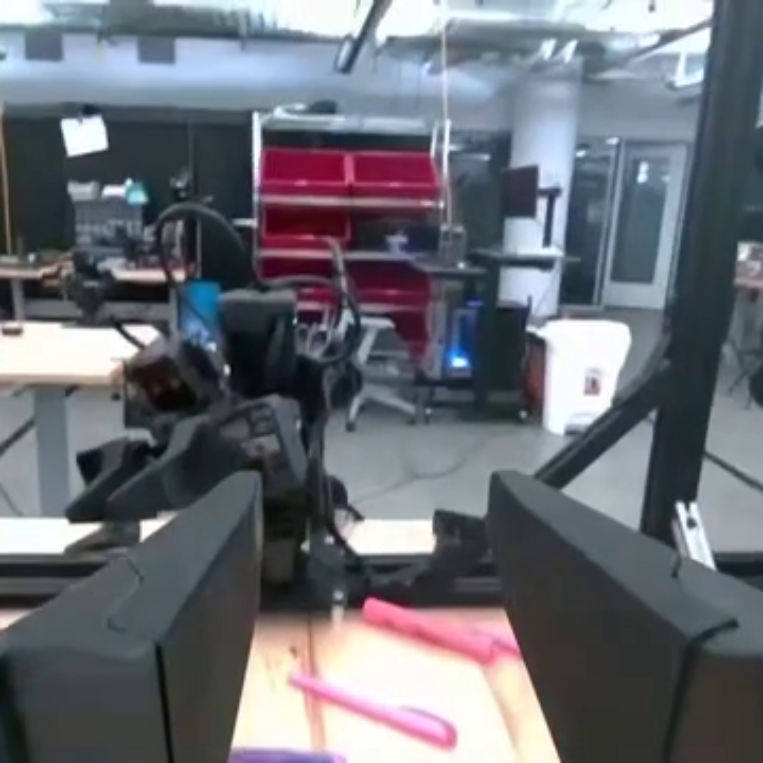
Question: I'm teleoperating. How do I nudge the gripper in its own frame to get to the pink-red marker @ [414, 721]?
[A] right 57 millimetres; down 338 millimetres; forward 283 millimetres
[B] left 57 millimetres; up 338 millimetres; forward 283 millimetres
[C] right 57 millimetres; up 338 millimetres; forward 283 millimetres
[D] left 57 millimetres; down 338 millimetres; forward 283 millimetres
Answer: A

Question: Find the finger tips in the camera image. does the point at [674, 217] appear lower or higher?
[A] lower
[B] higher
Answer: B

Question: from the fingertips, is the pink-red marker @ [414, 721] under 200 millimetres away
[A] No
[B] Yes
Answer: A

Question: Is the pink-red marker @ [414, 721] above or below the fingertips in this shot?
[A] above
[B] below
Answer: B

